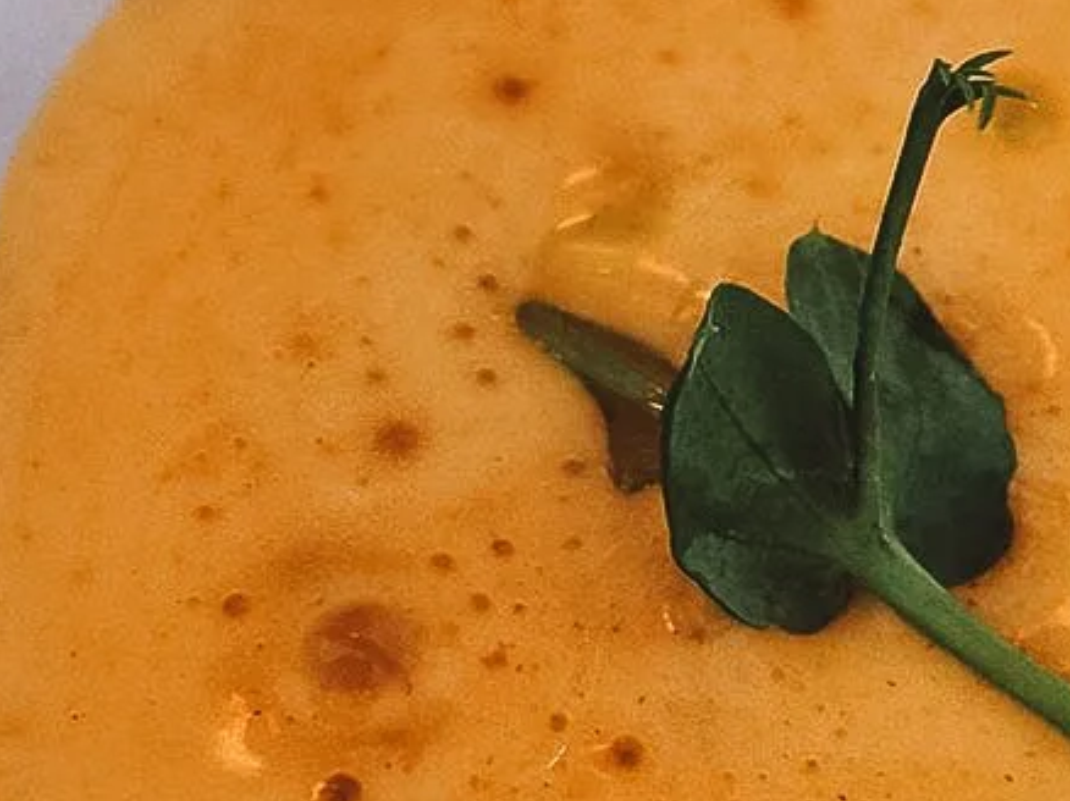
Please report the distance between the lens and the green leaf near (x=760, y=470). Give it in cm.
roughly 16.0 centimeters
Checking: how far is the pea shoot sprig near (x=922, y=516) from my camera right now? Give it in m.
roughly 0.163 meters
